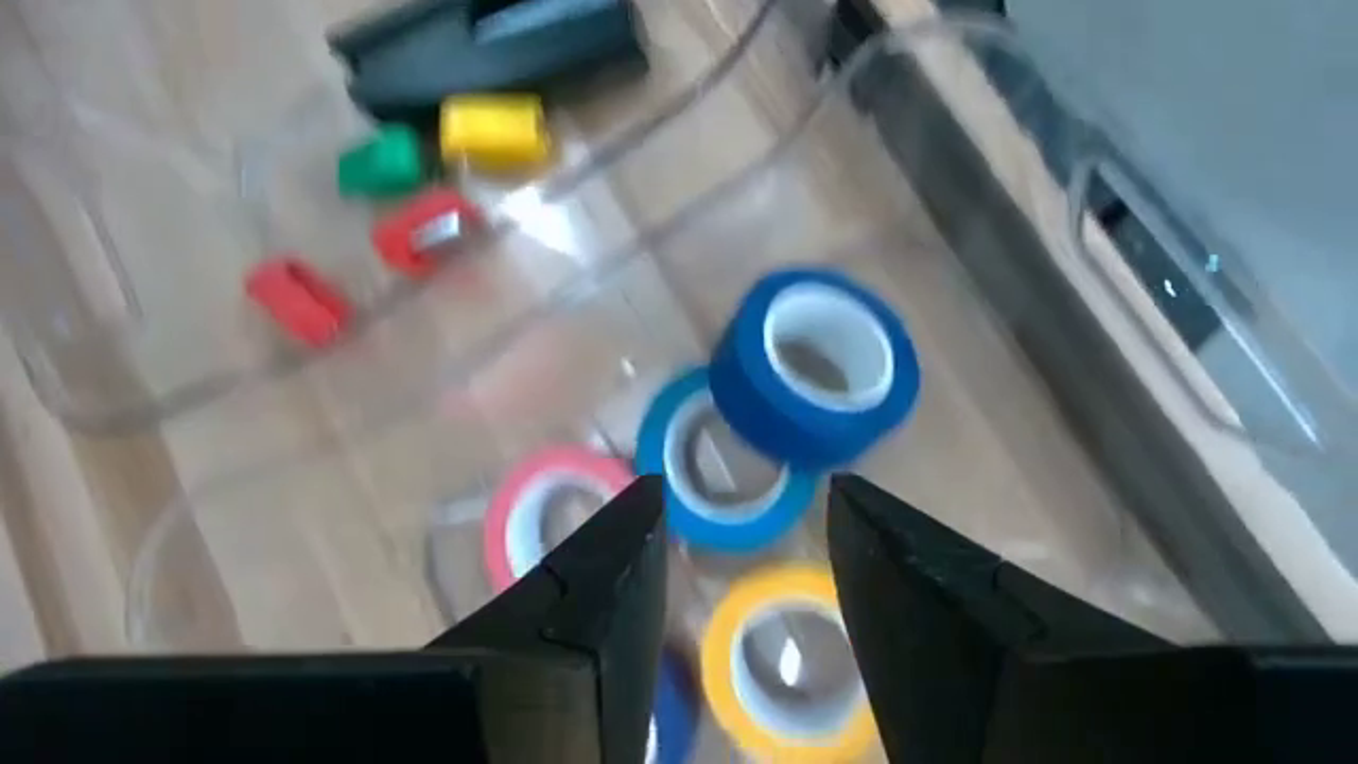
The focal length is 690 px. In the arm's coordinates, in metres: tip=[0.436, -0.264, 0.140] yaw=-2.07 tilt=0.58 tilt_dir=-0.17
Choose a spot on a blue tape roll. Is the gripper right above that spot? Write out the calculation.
Blue tape roll: pixel (813, 427)
Going straight down, the gripper lands at: (798, 504)
Offset right in the picture ≈ 0.006 m
Offset up in the picture ≈ 0.022 m
Picture right, in the arm's axes = (cos(yaw), sin(yaw)) = (cos(-2.07), sin(-2.07)) = (-0.479, -0.878)
Picture up, in the arm's axes = (-sin(yaw), cos(yaw)) = (0.878, -0.479)
Move = offset right × picture right + offset up × picture up = 0.006 × (-0.479, -0.878) + 0.022 × (0.878, -0.479) = (0.016, -0.016) m
Target = tip + move = (0.436, -0.264) + (0.016, -0.016) = (0.452, -0.280) m
Length of the move = √(0.016² + (-0.016)²) = 0.023 m
Lined up (within 0.02 m)? 0.023 ≥ 0.02, so no
